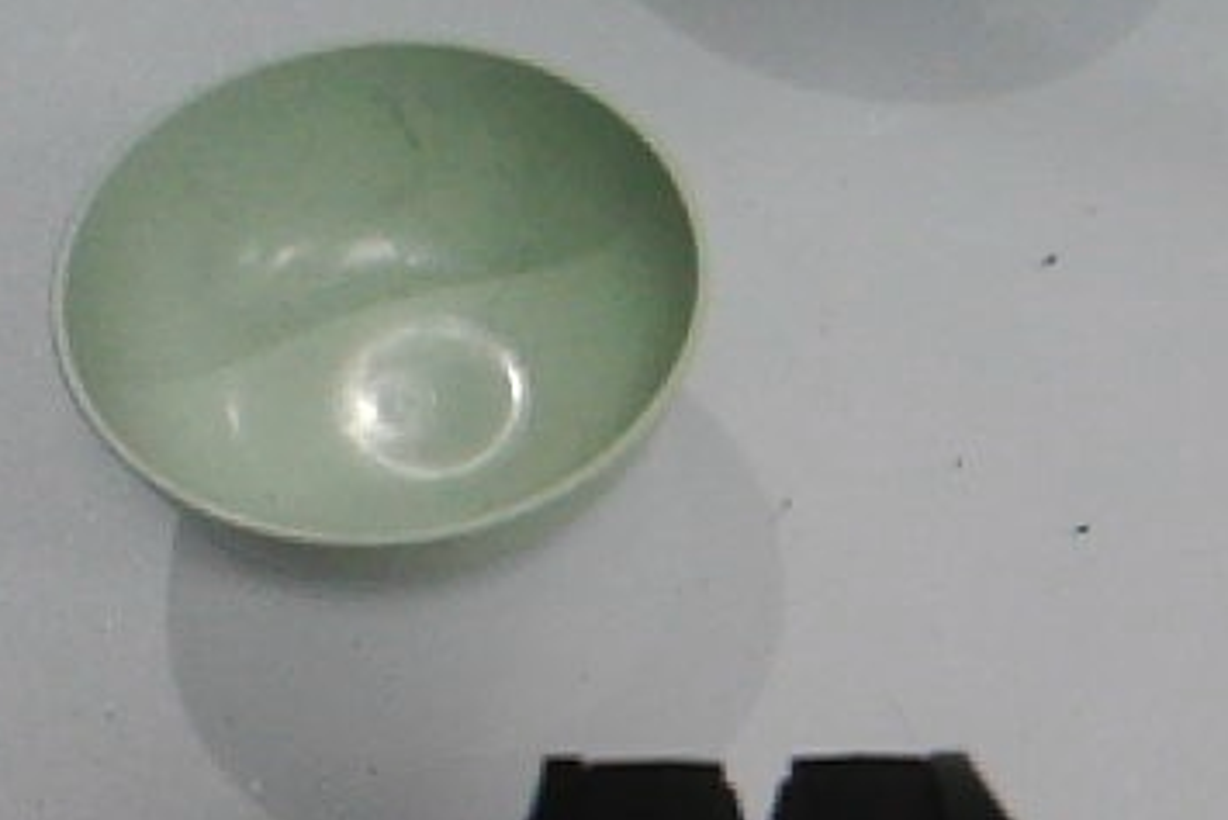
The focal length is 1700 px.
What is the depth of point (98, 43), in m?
0.46
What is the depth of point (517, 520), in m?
0.34
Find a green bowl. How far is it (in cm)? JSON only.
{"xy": [378, 295], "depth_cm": 42.8}
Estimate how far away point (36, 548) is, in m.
0.38
